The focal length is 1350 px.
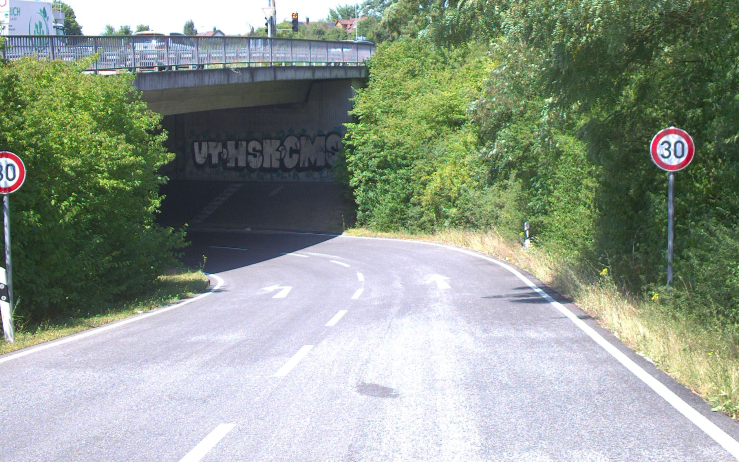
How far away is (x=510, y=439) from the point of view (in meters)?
9.00

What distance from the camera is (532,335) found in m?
16.5

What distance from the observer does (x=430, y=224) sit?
158ft

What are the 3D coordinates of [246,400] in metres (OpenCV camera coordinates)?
(-1.03, 1.41, 11.24)

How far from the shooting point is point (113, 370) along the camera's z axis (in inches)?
545

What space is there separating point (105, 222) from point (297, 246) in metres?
20.2

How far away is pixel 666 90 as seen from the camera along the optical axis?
74.5ft

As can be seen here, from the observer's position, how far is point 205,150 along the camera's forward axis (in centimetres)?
6547

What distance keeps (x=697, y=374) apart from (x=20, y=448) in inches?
231

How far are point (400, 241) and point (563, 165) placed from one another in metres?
13.6

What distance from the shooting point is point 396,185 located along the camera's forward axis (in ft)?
165

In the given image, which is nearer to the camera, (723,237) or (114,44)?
(723,237)

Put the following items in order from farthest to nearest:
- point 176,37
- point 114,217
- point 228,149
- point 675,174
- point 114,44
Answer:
1. point 228,149
2. point 176,37
3. point 114,44
4. point 114,217
5. point 675,174

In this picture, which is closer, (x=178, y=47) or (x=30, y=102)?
(x=30, y=102)

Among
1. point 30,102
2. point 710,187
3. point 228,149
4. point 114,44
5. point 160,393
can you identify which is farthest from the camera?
point 228,149

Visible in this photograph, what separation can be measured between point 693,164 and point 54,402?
10.3m

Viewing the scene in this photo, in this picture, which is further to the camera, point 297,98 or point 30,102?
point 297,98

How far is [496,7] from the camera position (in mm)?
16546

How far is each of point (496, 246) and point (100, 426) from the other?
96.3 ft

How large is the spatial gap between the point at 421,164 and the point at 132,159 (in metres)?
23.5

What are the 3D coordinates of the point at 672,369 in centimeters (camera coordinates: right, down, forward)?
(293, 133, 1299)

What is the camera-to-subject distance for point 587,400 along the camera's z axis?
1079cm

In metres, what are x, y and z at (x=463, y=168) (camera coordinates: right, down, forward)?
(3.23, -2.14, 46.10)
